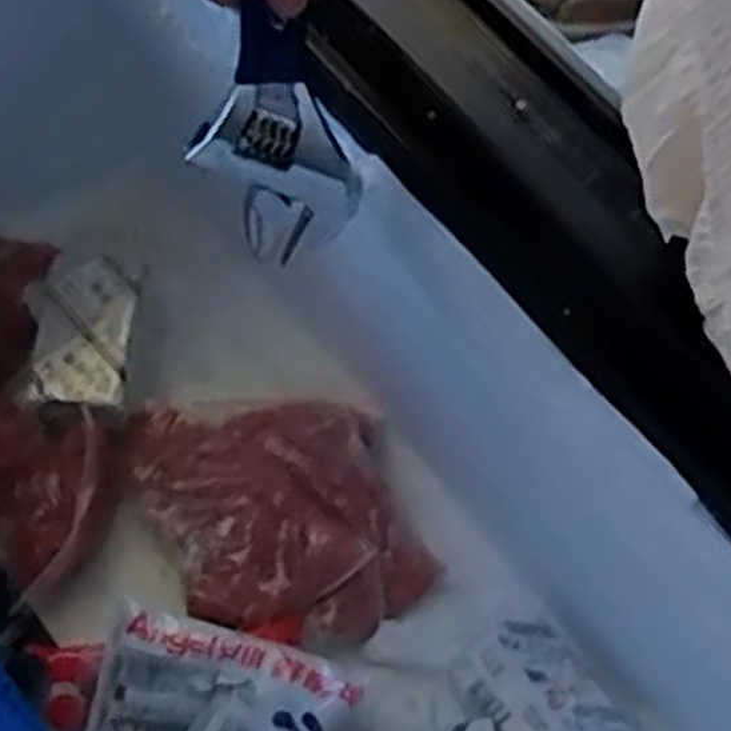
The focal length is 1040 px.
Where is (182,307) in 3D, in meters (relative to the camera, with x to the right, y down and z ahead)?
(-0.142, -0.043, 0.840)

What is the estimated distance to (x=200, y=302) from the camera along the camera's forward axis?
84.3 cm

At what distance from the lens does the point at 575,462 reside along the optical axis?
1.706 ft

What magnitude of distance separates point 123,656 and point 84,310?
0.251 m

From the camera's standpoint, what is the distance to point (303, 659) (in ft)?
2.148

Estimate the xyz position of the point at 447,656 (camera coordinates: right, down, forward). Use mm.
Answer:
(56, 199, 695)

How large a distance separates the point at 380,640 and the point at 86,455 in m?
0.236

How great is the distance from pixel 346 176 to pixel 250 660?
314 mm

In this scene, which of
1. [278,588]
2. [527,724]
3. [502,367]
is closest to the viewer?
[502,367]

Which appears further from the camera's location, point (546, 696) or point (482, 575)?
point (482, 575)

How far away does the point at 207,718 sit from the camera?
2.135 ft

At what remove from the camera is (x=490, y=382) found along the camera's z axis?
0.557m

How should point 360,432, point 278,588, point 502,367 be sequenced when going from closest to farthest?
1. point 502,367
2. point 278,588
3. point 360,432

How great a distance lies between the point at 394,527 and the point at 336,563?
5.5 cm

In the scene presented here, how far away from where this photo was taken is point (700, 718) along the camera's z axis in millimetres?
585

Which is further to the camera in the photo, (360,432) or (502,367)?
(360,432)

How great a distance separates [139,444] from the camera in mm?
753

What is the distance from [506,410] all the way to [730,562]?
16.2 centimetres

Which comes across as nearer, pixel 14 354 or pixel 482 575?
pixel 482 575

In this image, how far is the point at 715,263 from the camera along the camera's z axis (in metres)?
0.270

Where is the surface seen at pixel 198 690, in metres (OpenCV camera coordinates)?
(-0.106, 0.206, 0.654)

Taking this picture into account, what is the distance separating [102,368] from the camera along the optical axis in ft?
2.433

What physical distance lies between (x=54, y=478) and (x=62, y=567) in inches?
2.40
